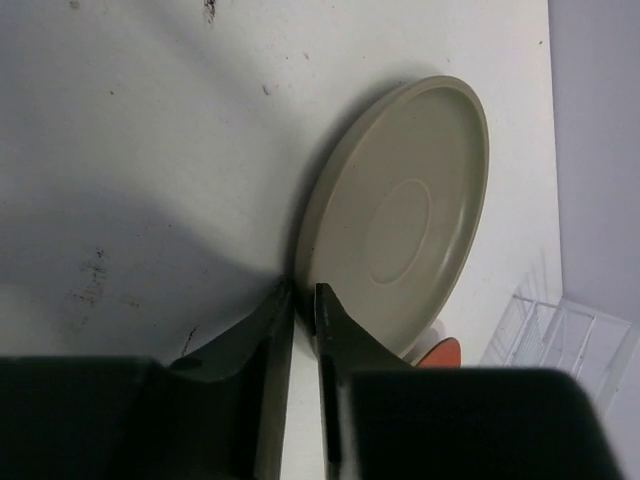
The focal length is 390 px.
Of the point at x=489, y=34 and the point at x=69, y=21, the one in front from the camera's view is the point at x=69, y=21.
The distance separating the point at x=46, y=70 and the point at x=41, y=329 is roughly 5.8 centimeters.
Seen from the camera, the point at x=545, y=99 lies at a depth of 30.0 centimeters.
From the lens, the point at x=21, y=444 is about 3.0 centimeters away.
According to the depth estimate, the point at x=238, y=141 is 11.4 centimeters from the camera.
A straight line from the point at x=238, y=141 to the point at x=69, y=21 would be 4.7 centimeters long.
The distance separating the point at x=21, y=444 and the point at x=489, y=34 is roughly 23.9 centimeters.
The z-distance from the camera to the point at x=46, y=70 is 7.6 centimeters.
